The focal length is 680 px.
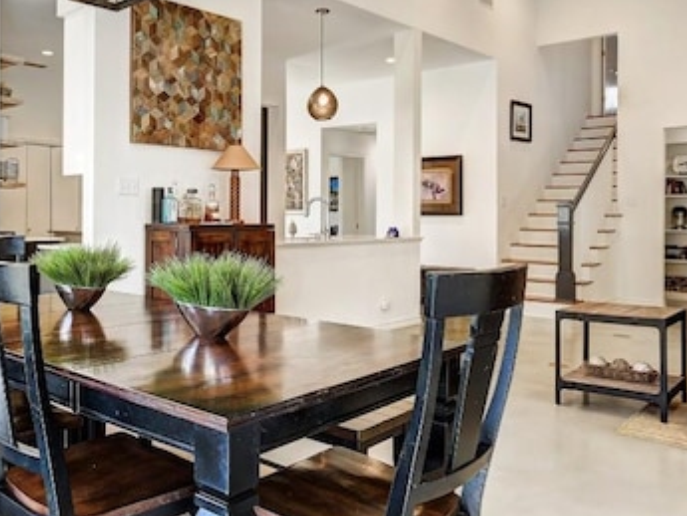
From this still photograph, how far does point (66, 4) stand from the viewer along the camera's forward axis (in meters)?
4.28

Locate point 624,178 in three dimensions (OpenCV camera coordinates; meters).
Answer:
(3.46, -1.03, 9.24)

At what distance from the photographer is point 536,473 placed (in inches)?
127

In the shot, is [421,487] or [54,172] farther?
[54,172]

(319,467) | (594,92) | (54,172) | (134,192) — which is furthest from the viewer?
(594,92)

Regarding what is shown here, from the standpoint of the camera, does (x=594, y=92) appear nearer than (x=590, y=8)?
No

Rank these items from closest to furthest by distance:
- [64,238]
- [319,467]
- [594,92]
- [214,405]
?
1. [214,405]
2. [319,467]
3. [64,238]
4. [594,92]

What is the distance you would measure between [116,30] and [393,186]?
3742mm

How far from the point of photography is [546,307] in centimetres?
794

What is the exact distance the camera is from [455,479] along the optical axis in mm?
1582

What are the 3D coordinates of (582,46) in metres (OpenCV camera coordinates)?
(3.42, -3.11, 10.53)

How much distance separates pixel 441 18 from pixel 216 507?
6.85m

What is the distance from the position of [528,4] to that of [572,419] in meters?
6.71

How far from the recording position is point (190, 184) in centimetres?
484

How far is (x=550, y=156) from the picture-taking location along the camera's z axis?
32.3 ft

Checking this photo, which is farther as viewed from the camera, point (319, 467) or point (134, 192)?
point (134, 192)

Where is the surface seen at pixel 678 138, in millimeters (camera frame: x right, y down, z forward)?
(4227, -1565, 9551)

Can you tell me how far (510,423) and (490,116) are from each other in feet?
17.2

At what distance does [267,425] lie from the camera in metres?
1.40

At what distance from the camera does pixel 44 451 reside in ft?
4.72

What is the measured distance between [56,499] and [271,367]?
577 millimetres

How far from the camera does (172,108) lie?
4635 mm

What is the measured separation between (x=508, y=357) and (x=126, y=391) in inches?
34.2
